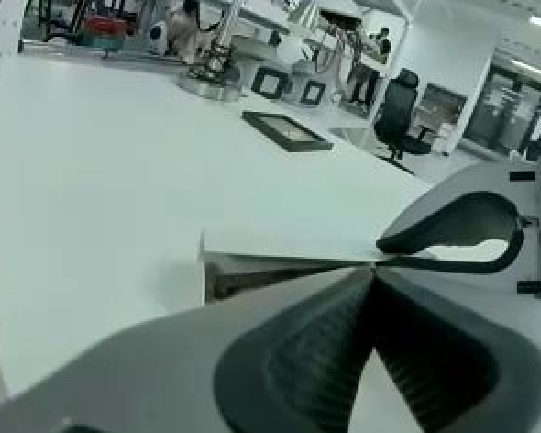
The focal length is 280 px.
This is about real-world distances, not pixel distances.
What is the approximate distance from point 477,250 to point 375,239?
16.4 cm

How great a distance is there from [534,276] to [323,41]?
109.8 cm

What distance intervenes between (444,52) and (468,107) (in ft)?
3.187

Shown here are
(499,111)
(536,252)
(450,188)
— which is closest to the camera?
(536,252)

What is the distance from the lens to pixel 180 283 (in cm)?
19.5

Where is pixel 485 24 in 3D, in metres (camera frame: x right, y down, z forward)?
(3.046, -2.715, 2.526)

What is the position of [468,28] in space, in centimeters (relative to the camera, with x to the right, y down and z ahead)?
(283.6, -270.8, 270.1)

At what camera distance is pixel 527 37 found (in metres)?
2.241

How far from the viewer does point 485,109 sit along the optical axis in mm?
3198

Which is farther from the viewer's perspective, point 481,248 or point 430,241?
point 481,248

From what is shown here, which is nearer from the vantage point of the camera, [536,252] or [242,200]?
[536,252]

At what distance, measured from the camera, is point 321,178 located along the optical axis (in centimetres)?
39.1

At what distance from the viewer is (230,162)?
0.360m

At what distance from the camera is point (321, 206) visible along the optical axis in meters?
0.327

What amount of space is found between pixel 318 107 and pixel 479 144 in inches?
140.37

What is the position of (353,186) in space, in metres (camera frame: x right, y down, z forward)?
(0.119, -0.041, 0.398)

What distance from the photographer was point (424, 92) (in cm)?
348.1

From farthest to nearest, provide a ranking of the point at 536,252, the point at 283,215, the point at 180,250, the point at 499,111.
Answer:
the point at 499,111 > the point at 283,215 > the point at 180,250 > the point at 536,252

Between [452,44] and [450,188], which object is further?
[452,44]

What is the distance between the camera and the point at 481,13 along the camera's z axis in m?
2.488

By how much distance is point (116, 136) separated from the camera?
32.4 centimetres

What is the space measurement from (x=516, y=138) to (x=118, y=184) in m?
4.904

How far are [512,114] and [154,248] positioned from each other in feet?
15.951
